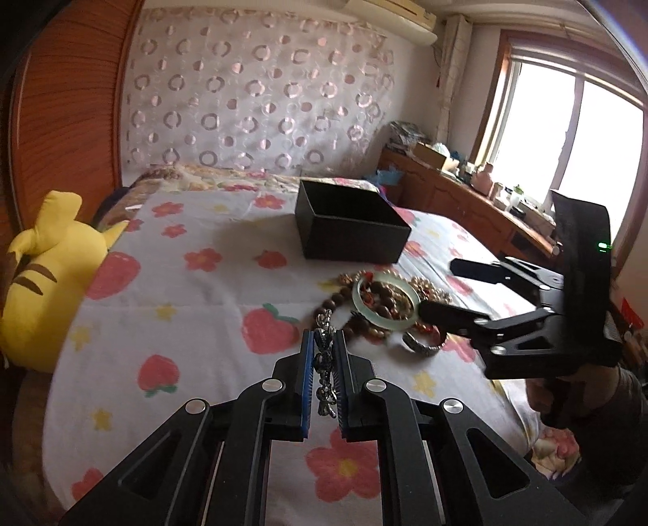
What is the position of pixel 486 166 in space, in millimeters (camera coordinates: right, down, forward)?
(1175, -783, 1394)

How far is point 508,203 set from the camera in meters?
1.273

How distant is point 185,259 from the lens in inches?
9.63

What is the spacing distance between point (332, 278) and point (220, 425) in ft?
0.721

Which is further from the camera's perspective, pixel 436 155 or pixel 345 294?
pixel 436 155

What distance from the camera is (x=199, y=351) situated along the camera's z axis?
0.168 m

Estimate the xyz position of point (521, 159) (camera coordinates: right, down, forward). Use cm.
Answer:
(156.8, -91.9, 134.3)

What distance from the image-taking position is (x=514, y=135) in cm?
134.6

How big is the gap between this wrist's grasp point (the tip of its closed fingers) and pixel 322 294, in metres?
0.121

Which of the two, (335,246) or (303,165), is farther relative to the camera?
(303,165)

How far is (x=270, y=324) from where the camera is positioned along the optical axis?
207 millimetres

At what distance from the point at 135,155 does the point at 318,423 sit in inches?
91.00

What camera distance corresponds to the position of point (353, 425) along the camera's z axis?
0.064 meters

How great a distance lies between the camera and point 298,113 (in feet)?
5.732

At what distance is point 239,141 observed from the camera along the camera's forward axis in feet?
5.743

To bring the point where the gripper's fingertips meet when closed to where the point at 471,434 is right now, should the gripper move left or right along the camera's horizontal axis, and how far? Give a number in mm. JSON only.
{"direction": "right", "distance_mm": 43}

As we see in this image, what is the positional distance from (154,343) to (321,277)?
181mm

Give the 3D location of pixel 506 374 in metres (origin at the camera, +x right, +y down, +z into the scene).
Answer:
(0.100, 0.054, 0.101)

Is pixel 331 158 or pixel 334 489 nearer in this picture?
pixel 334 489

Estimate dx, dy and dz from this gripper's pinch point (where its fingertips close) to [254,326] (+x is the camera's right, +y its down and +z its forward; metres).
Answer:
(-0.057, 0.008, 0.070)

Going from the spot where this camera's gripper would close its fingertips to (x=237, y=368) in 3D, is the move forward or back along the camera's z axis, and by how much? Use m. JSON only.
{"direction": "forward", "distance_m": 0.035}

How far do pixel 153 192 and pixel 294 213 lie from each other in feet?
2.834

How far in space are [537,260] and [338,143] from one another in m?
1.817

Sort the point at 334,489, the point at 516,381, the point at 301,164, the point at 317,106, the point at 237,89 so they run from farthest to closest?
1. the point at 301,164
2. the point at 317,106
3. the point at 237,89
4. the point at 516,381
5. the point at 334,489

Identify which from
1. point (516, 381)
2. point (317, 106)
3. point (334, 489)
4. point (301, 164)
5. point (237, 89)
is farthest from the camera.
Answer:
point (301, 164)

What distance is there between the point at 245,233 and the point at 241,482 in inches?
11.82

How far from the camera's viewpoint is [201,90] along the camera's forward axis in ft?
4.456
